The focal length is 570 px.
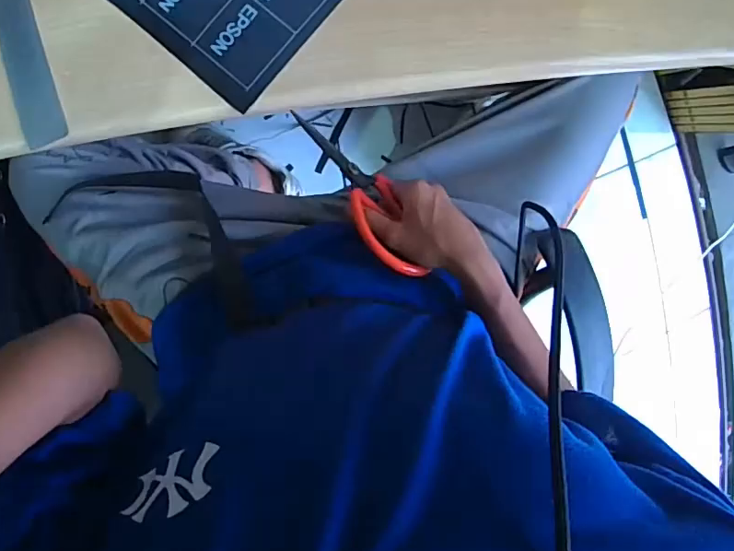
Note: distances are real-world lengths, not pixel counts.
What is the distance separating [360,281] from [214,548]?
0.32 meters

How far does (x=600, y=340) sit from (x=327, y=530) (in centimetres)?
42.5

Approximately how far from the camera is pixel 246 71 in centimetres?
28.2

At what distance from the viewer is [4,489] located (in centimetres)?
20.5

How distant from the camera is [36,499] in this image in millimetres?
209

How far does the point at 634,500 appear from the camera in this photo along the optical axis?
0.727ft

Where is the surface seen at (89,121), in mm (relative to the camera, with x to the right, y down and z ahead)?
(-156, -85, 284)

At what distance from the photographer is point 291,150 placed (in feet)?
3.26

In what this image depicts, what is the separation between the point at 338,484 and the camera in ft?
0.70

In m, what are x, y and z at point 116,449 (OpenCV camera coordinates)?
(-0.122, 0.092, 0.257)

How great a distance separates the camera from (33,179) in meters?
0.58

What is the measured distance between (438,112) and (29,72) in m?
0.84

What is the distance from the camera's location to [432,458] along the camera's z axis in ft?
0.75

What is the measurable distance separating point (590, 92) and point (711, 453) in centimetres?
123.9

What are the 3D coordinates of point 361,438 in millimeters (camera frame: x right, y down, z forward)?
(-1, 71, 239)

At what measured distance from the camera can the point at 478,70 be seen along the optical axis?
0.29m
